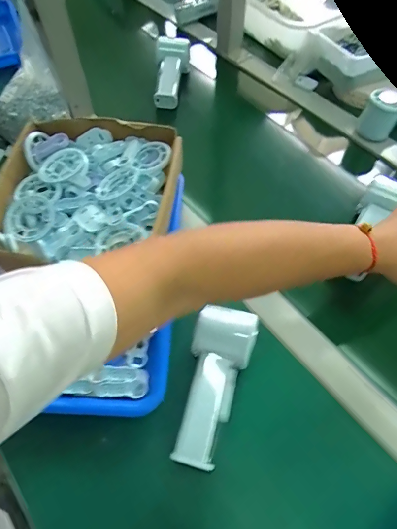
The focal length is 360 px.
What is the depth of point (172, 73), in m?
0.64
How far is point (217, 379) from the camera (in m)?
0.34
